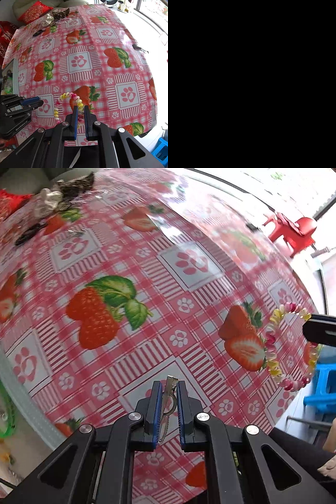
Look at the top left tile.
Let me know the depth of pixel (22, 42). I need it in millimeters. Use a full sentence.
From where the picture was taken, pixel (22, 42) is about 335 millimeters away.
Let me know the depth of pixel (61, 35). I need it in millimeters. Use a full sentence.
From where the picture was taken, pixel (61, 35) is about 285 millimeters away.
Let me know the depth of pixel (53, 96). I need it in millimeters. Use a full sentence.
From where the picture was taken, pixel (53, 96) is about 220 millimeters away.
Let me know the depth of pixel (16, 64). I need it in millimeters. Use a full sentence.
From where the picture was taken, pixel (16, 64) is about 269 millimeters away.
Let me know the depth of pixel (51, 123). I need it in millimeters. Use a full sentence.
From where the picture was taken, pixel (51, 123) is about 201 millimeters away.
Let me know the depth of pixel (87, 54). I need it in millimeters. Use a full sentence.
From where the picture was taken, pixel (87, 54) is about 242 millimeters away.
